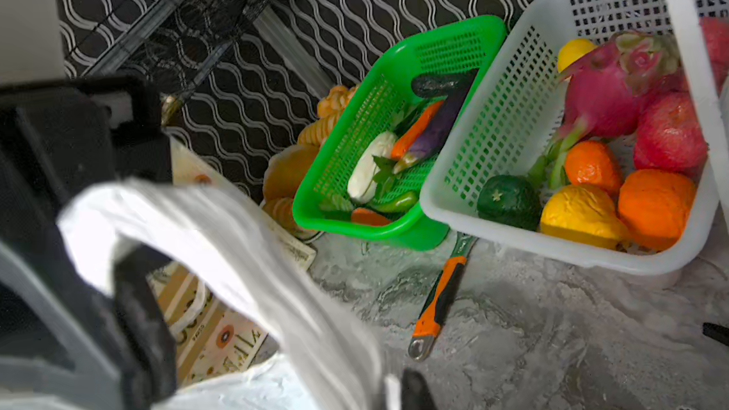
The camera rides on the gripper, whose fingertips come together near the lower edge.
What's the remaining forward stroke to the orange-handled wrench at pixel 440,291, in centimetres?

31.2 centimetres ahead.

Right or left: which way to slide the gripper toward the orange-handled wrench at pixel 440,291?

Looks like right.

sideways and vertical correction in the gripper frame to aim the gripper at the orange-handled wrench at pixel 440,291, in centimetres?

It's 7.4 centimetres to the right and 27.0 centimetres down in the gripper's frame.

